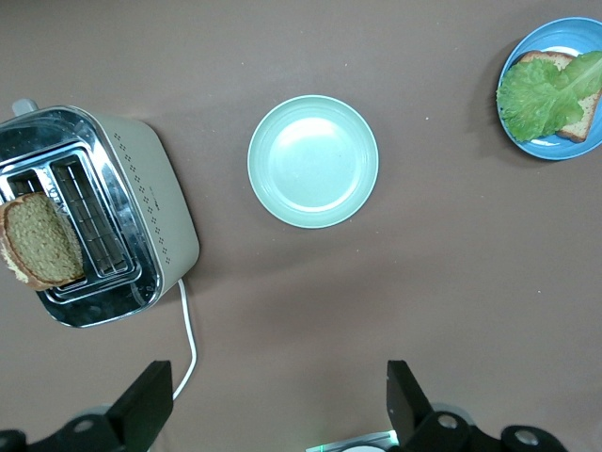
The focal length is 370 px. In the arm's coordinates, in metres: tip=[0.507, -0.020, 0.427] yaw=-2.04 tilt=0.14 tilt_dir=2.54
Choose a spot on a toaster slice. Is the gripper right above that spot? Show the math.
Toaster slice: pixel (37, 241)
Where the gripper would land: (302, 208)
Error right in the image ≈ -0.285 m
Error up in the image ≈ 0.002 m
Image right, in the arm's axes = (cos(yaw), sin(yaw)) = (cos(-2.04), sin(-2.04)) = (-0.452, -0.892)
Image up, in the arm's axes = (-sin(yaw), cos(yaw)) = (0.892, -0.452)
Move = error right × image right + error up × image up = -0.285 × (-0.452, -0.892) + 0.002 × (0.892, -0.452) = (0.131, 0.253) m
New position = tip + move = (0.507, -0.020) + (0.131, 0.253) = (0.638, 0.233) m
Length of the move = √(0.131² + 0.253²) = 0.285 m
Lined up (within 0.02 m)? 0.285 ≥ 0.02, so no
